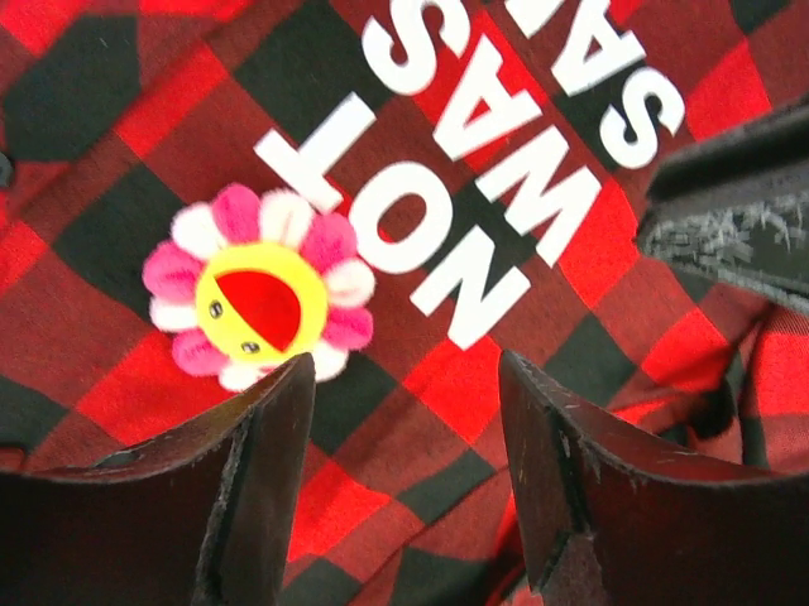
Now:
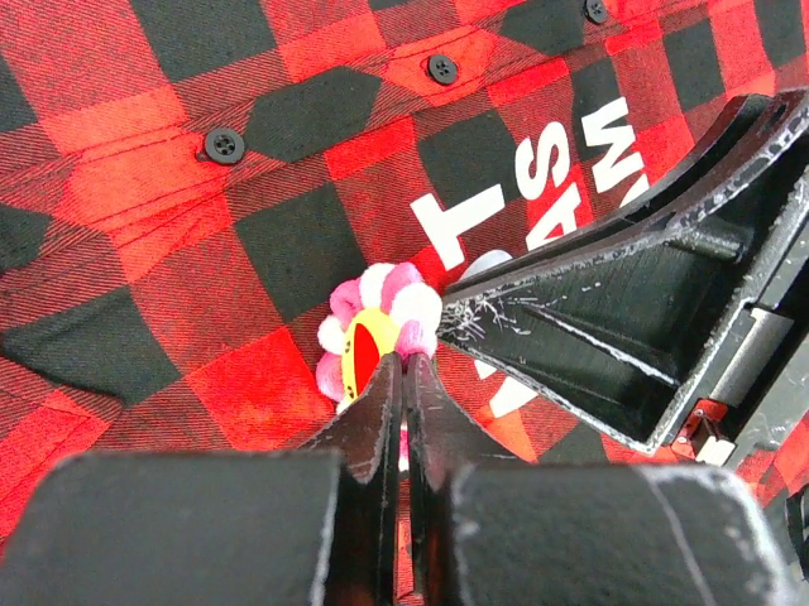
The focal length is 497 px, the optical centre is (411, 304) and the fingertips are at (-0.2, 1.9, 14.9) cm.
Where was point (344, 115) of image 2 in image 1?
[110, 80]
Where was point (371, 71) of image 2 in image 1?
[119, 11]
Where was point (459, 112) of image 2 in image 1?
[268, 14]
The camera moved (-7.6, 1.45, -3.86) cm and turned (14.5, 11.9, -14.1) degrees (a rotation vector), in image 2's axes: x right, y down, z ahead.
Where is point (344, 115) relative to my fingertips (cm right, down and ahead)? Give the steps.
Same point in image 1: (110, 80)
Lens distortion: small
Corrected for the turn = (110, 80) rotated by (-14.5, -11.9, 14.1) degrees = (45, 117)
Parallax in x = 45 − 344 = -299 px
Pixels from centre = 45 − 411 = -366 px
Depth = (focal length × move right − pixels from centre × move ahead) / parallax = (497 × (-7.6) − (-366) × (-3.86)) / (-299) = (-3777.2 − 1412.76) / (-299) = -5189.96 / (-299) = 17.4 cm
Right of the camera = (x − centre x) × depth / focal length = (344 − 411) × 17.4 / 497 = -2.3 cm
Down from the camera = (y − centre y) × depth / focal length = (115 − 304) × 17.4 / 497 = -6.6 cm
Offset = (right, down, depth) − fingertips = (-2.3, -6.6, 17.4) − (-0.2, 1.9, 14.9) = (-2.1, -8.5, 2.5) cm
Would the fingertips close on that exact spot? no
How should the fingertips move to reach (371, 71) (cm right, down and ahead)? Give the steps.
Same point in image 1: (119, 11)
Lens distortion: small
Corrected for the turn = (119, 11) rotated by (-14.5, -11.9, 14.1) degrees = (83, 63)
Parallax in x = 83 − 371 = -288 px
Pixels from centre = 83 − 411 = -328 px
Depth = (focal length × move right − pixels from centre × move ahead) / parallax = (497 × (-7.6) − (-328) × (-3.86)) / (-288) = (-3777.2 − 1266.08) / (-288) = -5043.28 / (-288) = 17.5 cm
Right of the camera = (x − centre x) × depth / focal length = (371 − 411) × 17.5 / 497 = -1.4 cm
Down from the camera = (y − centre y) × depth / focal length = (71 − 304) × 17.5 / 497 = -8.2 cm
Offset = (right, down, depth) − fingertips = (-1.4, -8.2, 17.5) − (-0.2, 1.9, 14.9) = (-1.2, -10.1, 2.6) cm
Would the fingertips close on that exact spot? no
